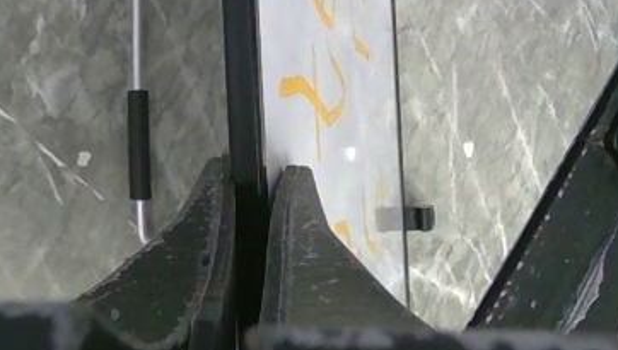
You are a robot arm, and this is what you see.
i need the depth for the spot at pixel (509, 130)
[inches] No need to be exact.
roughly 19 inches

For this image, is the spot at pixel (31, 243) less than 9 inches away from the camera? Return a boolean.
false

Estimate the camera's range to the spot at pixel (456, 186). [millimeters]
roughly 471 millimeters

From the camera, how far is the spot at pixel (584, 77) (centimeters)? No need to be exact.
roughly 53 centimeters

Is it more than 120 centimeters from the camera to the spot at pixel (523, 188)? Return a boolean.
false

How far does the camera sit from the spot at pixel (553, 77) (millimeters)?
roughly 514 millimeters

